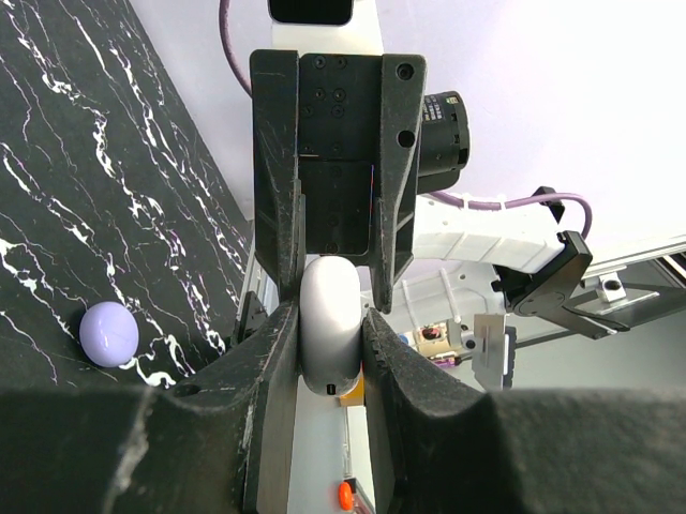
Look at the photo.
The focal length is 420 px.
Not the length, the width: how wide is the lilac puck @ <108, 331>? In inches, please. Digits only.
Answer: 1.7
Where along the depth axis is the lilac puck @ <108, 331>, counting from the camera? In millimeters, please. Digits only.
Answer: 305
